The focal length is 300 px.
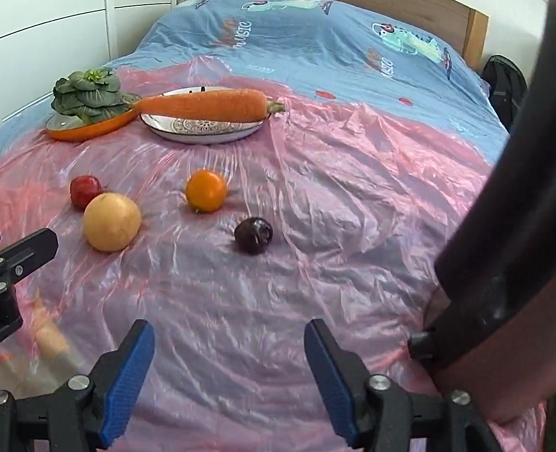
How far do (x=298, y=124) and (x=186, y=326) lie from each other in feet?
1.076

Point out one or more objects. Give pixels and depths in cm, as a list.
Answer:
- plum (253, 236): 22.5 cm

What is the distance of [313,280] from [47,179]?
30.3 cm

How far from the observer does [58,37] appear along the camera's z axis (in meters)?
0.717

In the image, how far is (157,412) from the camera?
132mm

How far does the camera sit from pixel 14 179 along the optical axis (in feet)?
0.810

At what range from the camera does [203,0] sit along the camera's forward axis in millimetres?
1030

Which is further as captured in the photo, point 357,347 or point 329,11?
point 329,11

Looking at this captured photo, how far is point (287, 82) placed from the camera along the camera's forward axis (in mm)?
575

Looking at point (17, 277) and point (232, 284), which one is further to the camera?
point (232, 284)

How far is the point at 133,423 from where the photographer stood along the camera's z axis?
0.123 m

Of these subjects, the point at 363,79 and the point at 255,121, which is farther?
the point at 363,79

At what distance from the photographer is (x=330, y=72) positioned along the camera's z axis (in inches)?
29.18

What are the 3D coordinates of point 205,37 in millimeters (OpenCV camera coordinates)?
(-236, -709, 912)

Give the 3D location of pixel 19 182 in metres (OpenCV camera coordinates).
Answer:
(-0.297, -0.060, 0.244)

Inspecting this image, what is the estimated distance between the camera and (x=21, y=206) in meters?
0.219

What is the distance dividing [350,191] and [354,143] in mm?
130

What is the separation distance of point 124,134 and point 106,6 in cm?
114.8
